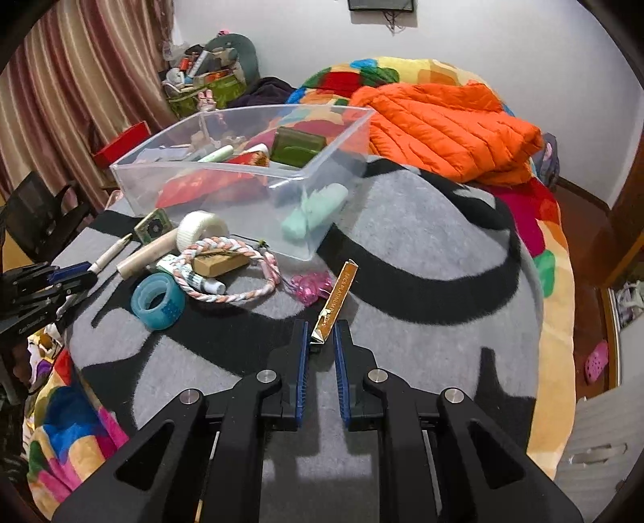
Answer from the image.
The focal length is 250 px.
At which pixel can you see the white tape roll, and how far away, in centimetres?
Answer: [201, 229], 16.2 cm
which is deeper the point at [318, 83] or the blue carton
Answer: I can't spot any blue carton.
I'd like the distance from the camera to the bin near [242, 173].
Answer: It's about 13.4 cm away.
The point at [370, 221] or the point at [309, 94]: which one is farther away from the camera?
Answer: I'd go with the point at [309, 94].
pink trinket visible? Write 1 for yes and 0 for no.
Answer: 1
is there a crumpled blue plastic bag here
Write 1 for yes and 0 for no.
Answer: 0
